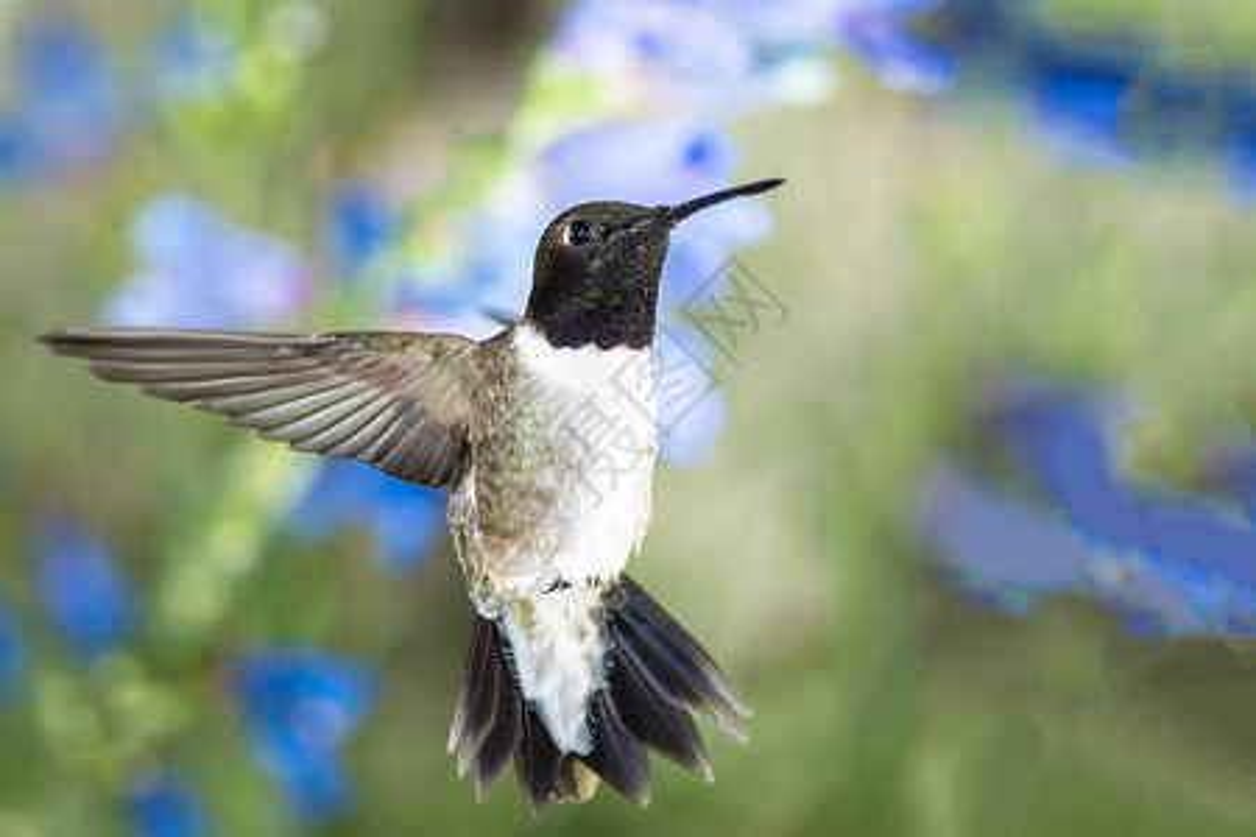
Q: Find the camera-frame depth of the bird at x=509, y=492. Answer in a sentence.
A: The bird at x=509, y=492 lies at roughly 24.1 cm from the camera.
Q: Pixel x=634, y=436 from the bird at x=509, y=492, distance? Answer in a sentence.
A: From pixel x=634, y=436 to the bird at x=509, y=492 it is 1.9 cm.
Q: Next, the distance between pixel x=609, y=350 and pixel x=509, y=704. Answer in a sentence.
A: The actual distance between pixel x=609, y=350 and pixel x=509, y=704 is close to 4.8 cm.
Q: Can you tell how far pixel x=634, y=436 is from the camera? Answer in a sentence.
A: Pixel x=634, y=436 has a depth from the camera of 23.1 cm.
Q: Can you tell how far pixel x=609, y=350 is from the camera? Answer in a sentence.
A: Pixel x=609, y=350 appears at a camera distance of 22.8 cm.
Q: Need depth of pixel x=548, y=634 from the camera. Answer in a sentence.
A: Pixel x=548, y=634 lies at roughly 24.5 cm from the camera.
